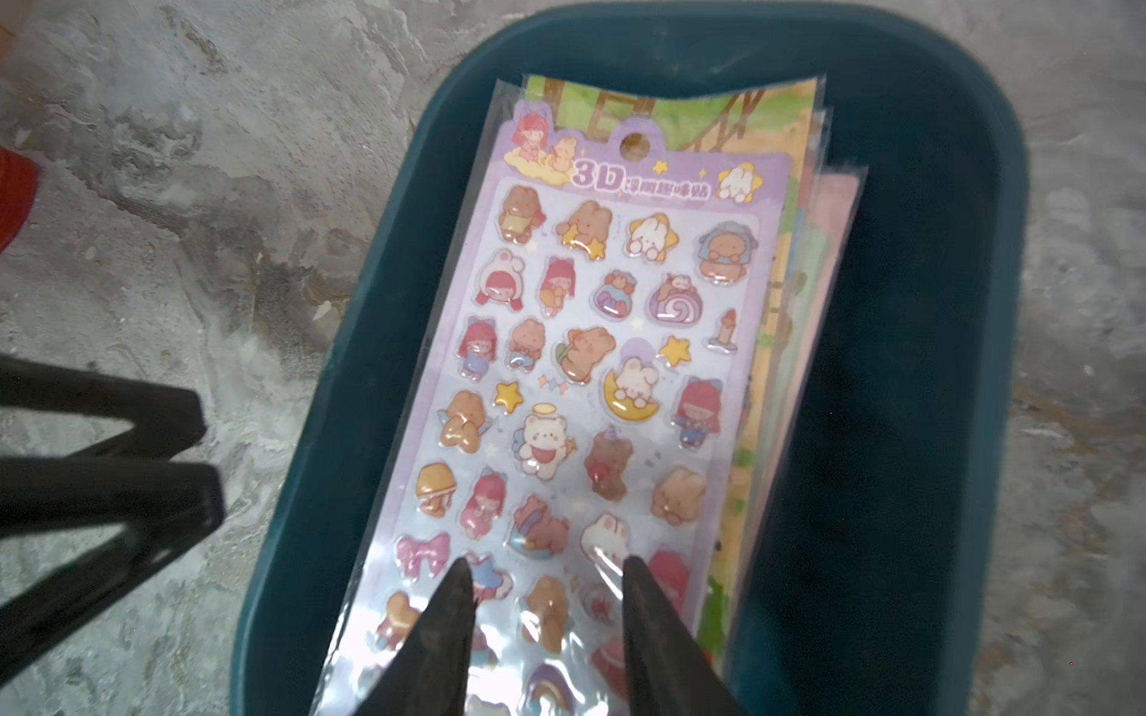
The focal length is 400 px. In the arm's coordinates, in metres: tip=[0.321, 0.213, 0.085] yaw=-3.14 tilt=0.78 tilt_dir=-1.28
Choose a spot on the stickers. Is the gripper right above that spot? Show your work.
Stickers: at (595, 346)
Where the gripper would land: (574, 560)
Gap right in the image ≈ 0.008 m
Gap up in the image ≈ 0.059 m
Image right, in the arm's axes = (cos(yaw), sin(yaw)) = (cos(-3.14), sin(-3.14)) = (-1.000, -0.002)
Image up, in the arm's axes = (-sin(yaw), cos(yaw)) = (0.002, -1.000)
Move = gap right · image right + gap up · image up = 0.008 · (-1.000, -0.002) + 0.059 · (0.002, -1.000) = (-0.008, -0.059) m
Target = tip + move = (0.321, 0.213) + (-0.008, -0.059) = (0.313, 0.154) m
Length of the move = √((-0.008)² + (-0.059)²) = 0.060 m
Lined up (within 0.02 m)? 0.060 ≥ 0.02, so no
